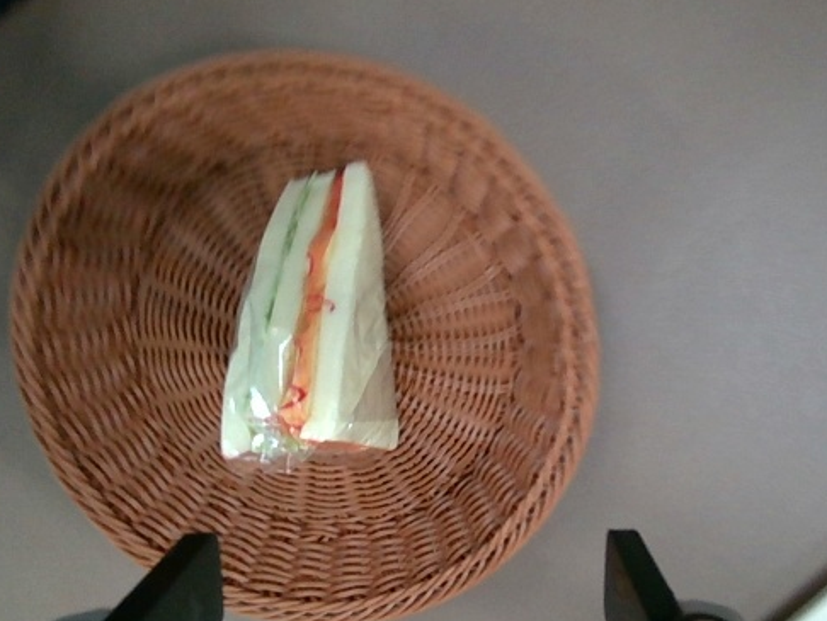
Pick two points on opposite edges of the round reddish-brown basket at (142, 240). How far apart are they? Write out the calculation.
Physical size ~ 28.7 cm
Opposite edges: (41, 202), (574, 469)
Size in pixels = sqrt((574 - 41)**2 + (469 - 202)**2) = 596 px
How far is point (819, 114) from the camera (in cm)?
35.1
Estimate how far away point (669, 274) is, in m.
0.370
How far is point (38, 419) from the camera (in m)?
0.339
